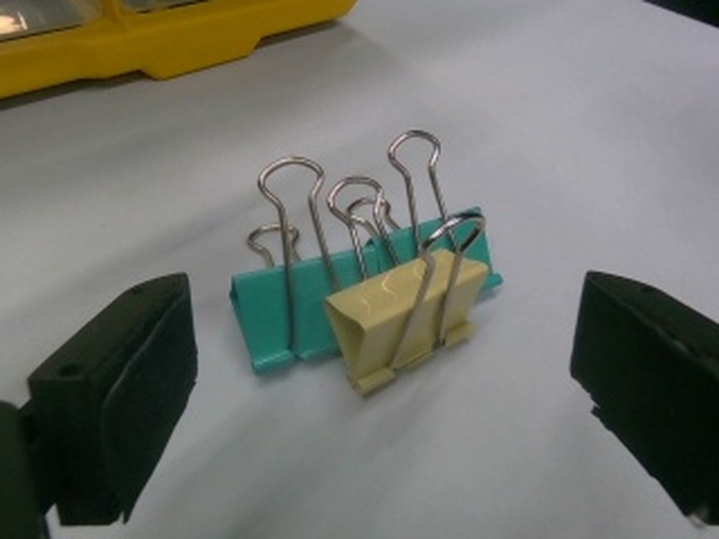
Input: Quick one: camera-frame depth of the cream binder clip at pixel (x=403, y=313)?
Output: 5.0 in
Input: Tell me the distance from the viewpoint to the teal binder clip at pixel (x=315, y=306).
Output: 5.5 in
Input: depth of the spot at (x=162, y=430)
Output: 3.1 in
